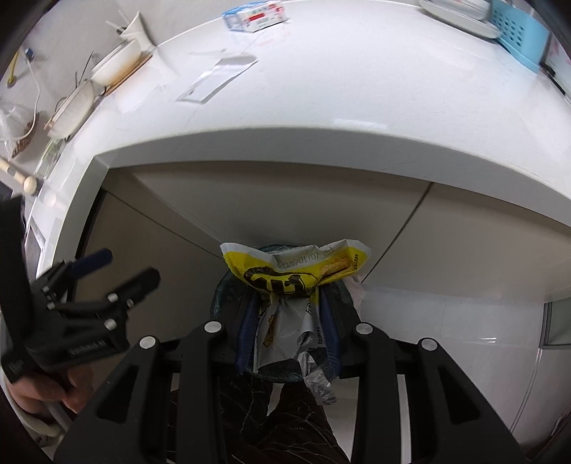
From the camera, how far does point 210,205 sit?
13.72 inches

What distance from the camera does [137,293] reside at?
125 millimetres

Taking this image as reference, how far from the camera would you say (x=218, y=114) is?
0.146m

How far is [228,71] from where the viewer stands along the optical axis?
173 millimetres

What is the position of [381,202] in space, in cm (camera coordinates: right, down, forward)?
(9.5, -3.2, 21.8)

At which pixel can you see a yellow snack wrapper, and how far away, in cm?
(293, 275), 10.8 cm

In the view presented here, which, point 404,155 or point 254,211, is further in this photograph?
point 254,211

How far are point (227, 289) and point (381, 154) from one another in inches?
16.35

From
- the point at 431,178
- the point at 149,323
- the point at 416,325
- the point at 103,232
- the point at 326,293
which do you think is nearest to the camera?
the point at 326,293

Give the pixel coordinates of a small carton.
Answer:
(255, 15)

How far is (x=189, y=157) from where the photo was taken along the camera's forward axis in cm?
17.9

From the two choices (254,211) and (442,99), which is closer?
(442,99)

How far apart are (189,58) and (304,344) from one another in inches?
15.55

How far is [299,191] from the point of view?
240 mm

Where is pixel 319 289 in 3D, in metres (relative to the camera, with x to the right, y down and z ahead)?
(0.015, 0.030, 0.113)

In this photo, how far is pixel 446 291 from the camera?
1.830 feet

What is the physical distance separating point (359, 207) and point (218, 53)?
0.915 ft

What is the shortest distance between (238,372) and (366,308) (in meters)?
0.865

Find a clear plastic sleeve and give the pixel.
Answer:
(217, 80)

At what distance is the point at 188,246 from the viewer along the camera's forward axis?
0.494 metres
